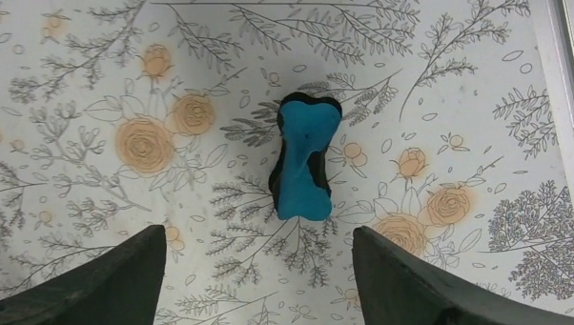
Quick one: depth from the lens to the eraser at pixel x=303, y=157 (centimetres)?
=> 24.3
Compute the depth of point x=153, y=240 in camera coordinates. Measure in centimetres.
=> 12.8
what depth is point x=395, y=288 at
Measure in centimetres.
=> 10.1
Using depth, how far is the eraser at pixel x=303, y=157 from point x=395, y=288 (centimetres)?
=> 14.6
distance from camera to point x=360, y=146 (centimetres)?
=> 26.6
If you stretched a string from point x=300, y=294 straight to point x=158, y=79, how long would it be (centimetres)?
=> 17.8
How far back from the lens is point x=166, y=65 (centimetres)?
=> 25.4
